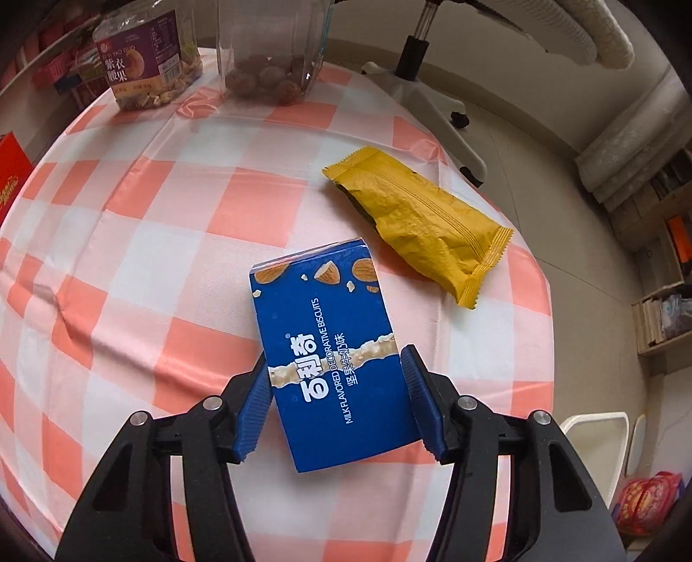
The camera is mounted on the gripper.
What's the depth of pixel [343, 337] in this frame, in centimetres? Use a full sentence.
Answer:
Measured from the camera, pixel [343, 337] is 10.6 centimetres away.
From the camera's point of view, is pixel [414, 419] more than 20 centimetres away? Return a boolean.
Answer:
False
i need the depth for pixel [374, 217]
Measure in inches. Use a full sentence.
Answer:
The estimated depth of pixel [374, 217] from the camera is 6.3 inches.
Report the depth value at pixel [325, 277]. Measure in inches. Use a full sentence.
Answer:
The camera sees pixel [325, 277] at a depth of 4.4 inches.
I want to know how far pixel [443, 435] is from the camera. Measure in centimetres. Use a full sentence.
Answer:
Pixel [443, 435] is at a depth of 6.5 centimetres.
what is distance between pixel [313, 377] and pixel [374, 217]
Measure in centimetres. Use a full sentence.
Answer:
The distance from pixel [313, 377] to pixel [374, 217] is 10.3 centimetres.
